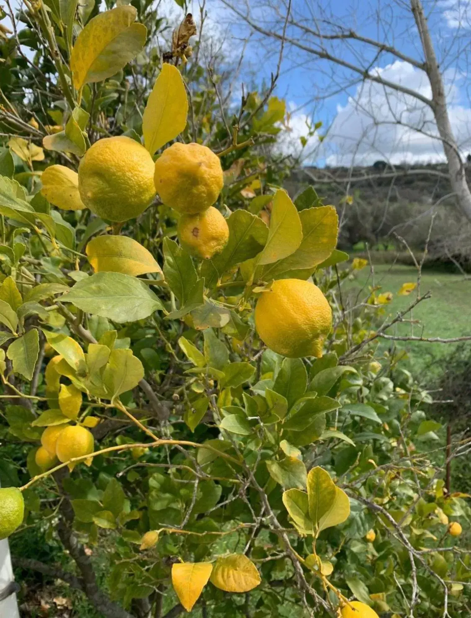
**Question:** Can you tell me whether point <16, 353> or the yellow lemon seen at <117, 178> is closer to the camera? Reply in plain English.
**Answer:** Checking point <16, 353> against the yellow lemon seen at <117, 178>, the one with less depth is the yellow lemon seen at <117, 178>.

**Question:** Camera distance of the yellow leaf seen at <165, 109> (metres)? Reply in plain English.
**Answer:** The estimated depth of the yellow leaf seen at <165, 109> from the camera is 0.552 meters.

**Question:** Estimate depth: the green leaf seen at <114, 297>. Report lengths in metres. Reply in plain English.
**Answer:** Along the camera's viewing axis, the green leaf seen at <114, 297> is 0.529 meters out.

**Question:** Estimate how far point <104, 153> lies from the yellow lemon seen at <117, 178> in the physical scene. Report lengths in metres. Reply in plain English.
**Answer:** The distance separating the yellow lemon seen at <117, 178> and point <104, 153> is roughly 0.025 meters.

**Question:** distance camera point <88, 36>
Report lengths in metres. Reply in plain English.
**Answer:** Point <88, 36> has a depth from the camera of 0.557 meters.

